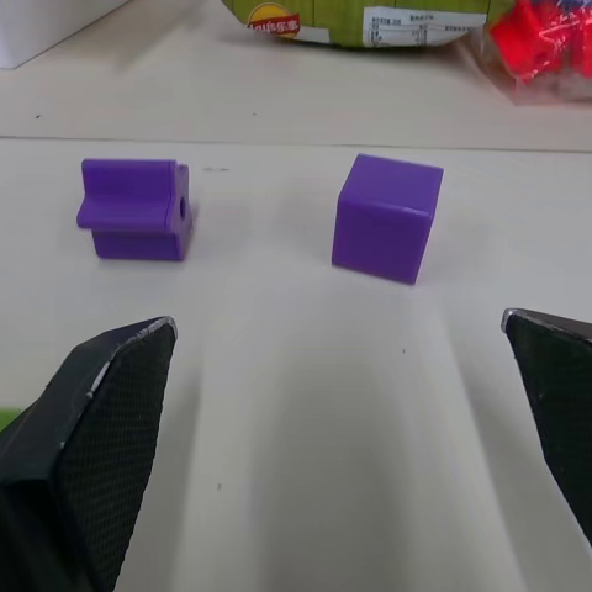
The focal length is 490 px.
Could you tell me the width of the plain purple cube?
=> Around 1.2 inches.
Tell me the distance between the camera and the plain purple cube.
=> Around 6.2 inches.
